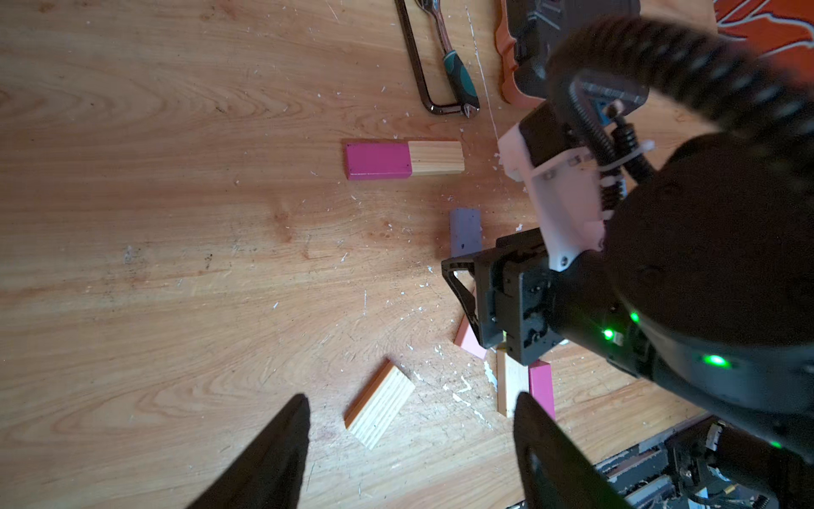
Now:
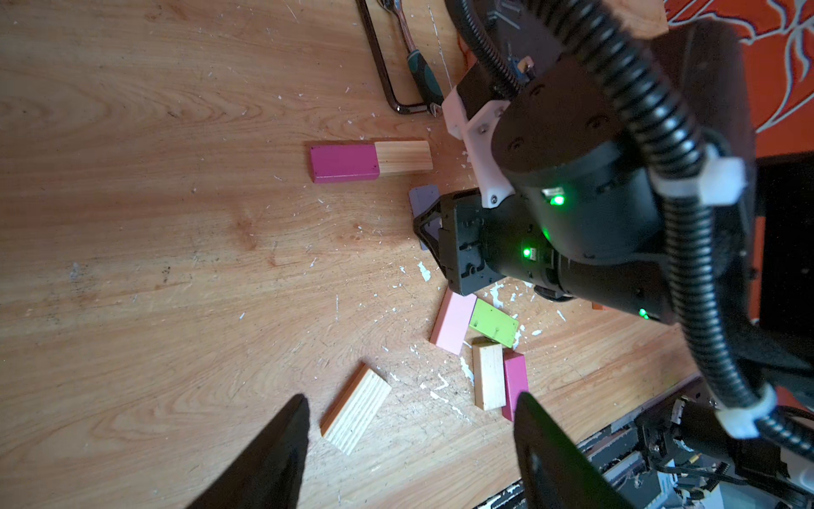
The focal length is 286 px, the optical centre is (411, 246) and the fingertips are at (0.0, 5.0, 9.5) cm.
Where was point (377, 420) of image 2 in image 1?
[399, 417]
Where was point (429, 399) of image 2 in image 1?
[451, 401]
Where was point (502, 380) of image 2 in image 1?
[526, 388]
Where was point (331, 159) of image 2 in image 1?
[366, 157]
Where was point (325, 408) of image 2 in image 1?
[350, 401]
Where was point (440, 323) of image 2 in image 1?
[465, 326]
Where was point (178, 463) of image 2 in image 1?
[212, 442]
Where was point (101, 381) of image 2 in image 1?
[147, 358]
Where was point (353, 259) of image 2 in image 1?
[382, 256]
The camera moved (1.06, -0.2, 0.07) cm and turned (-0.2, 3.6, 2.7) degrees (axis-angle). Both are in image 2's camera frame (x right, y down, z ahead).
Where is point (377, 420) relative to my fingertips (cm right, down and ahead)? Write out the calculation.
Match in image 1: (399, 417)
Lens distortion: small
Corrected for the turn = (399, 417) rotated by (0.2, -3.6, -2.7) degrees = (389, 417)
Shift in x = 389 − 377 = 12 px
Pixels from centre = 389 − 411 = -22 px
Depth = (focal length × move right − pixels from centre × move ahead) ÷ shift = (286 × 1.06 − (-22) × 0.07) ÷ 12 = (303.16 − (-1.54)) ÷ 12 = 304.7 ÷ 12 = 25.4 cm
Right of the camera ≈ -3.0 cm
Down from the camera ≈ 14.5 cm
Offset = (right, down, depth) − fingertips = (-3.0, 14.5, 25.4) − (0.0, 5.0, 9.5) = (-3.0, 9.5, 15.9) cm
Would closing now pinch that exact spot? no
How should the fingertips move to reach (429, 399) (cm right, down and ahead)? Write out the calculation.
Match in image 1: (451, 401)
Lens distortion: small
Corrected for the turn = (451, 401) rotated by (0.2, -3.6, -2.7) degrees = (440, 397)
Shift in x = 440 − 429 = 11 px
Pixels from centre = 440 − 411 = 29 px
Depth = (focal length × move right − pixels from centre × move ahead) ÷ shift = (286 × 1.06 − 29 × 0.07) ÷ 11 = (303.16 − 2.03) ÷ 11 = 301.13 ÷ 11 = 27.4 cm
Right of the camera ≈ 1.7 cm
Down from the camera ≈ 13.8 cm
Offset = (right, down, depth) − fingertips = (1.7, 13.8, 27.4) − (0.0, 5.0, 9.5) = (1.7, 8.8, 17.9) cm
Would closing now pinch that exact spot? no
